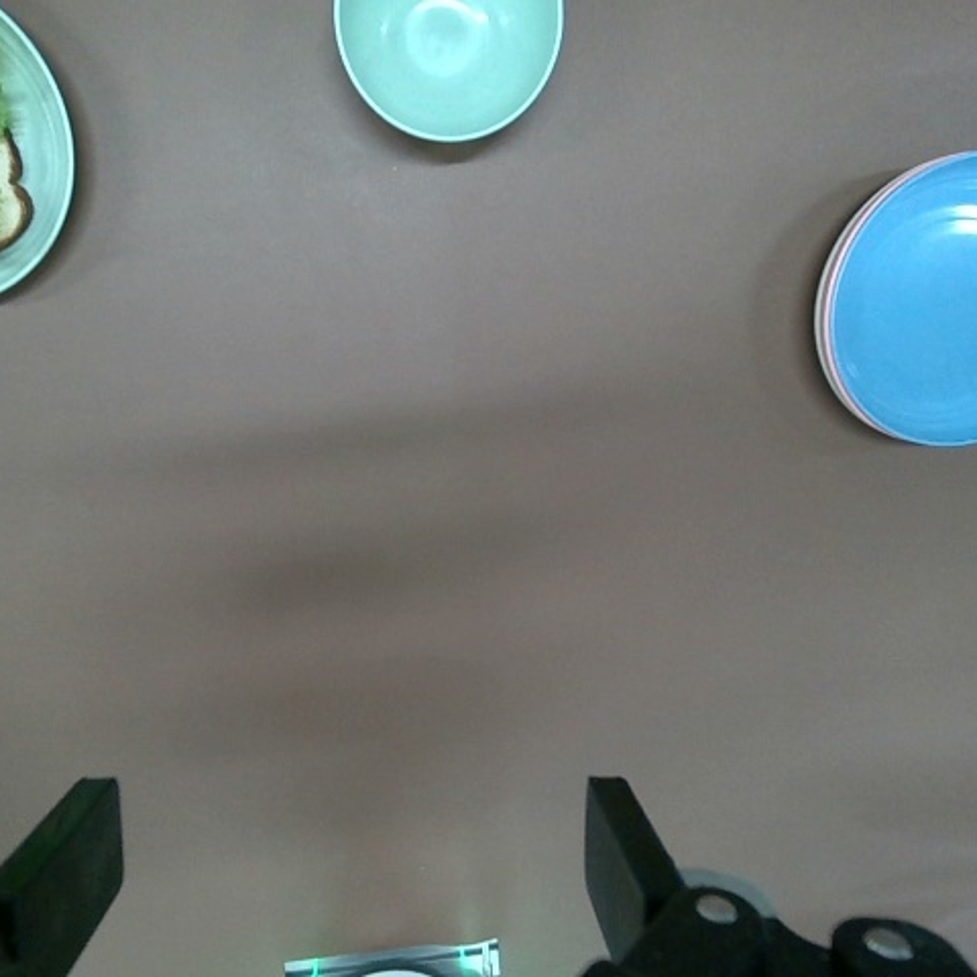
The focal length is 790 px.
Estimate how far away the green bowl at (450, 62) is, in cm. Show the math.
Physical size ≈ 12.4 cm
Opposite edges: (349, 72), (550, 72)
Size in pixels = 550 - 349 = 201 px
Depth = focal length * physical size / size in pixels = 790 * 12.4 / 201 = 48.7 cm
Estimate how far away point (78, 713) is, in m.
0.627
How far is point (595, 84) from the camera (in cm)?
52.0
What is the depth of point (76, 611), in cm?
60.3
